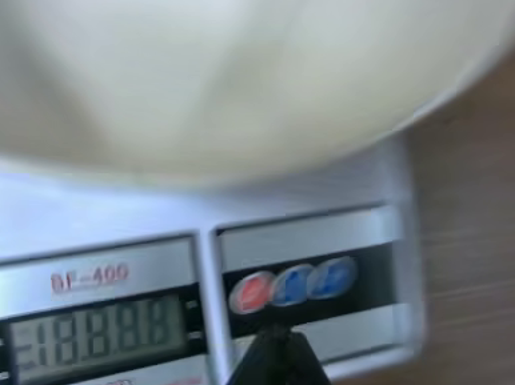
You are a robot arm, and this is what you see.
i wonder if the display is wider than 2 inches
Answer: no
